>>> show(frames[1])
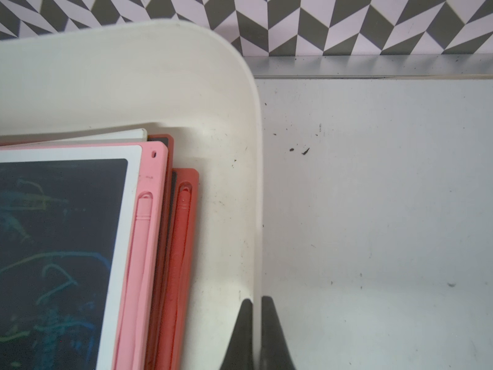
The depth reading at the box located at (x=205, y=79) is one hundred fifteen millimetres.
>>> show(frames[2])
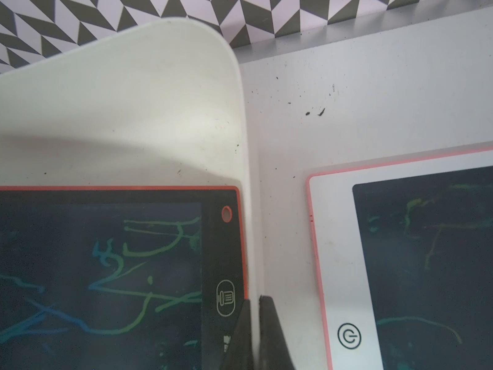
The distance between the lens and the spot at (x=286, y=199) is one hundred fifty-four millimetres.
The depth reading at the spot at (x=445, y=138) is one hundred forty-five millimetres.
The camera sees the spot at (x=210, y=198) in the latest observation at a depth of one hundred thirty-seven millimetres.
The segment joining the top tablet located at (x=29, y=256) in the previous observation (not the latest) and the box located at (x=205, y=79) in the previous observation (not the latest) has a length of one hundred forty-four millimetres.
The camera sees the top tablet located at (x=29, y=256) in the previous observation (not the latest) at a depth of one hundred eighteen millimetres.
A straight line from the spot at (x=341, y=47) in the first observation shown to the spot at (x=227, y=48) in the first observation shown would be one hundred fifty-seven millimetres long.
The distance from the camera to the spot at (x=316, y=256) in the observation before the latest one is one hundred fifty-two millimetres.
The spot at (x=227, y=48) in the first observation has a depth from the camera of eighty-seven millimetres.
